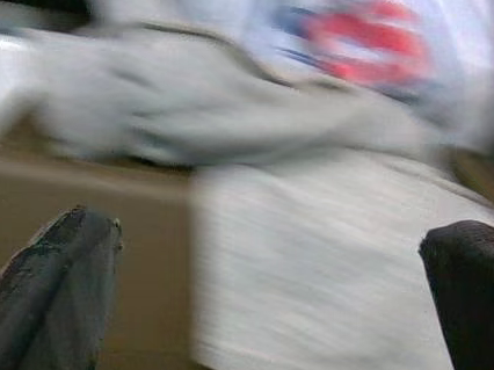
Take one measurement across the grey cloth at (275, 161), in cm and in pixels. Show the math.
Physical span ≈ 15.6 cm
Edges: (197, 309), (321, 77)
Apparent span = sqrt((321 - 197)^2 + (309 - 77)^2) = 263 px
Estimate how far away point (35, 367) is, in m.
0.061
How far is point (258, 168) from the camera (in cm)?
25.7
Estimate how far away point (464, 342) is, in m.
0.087
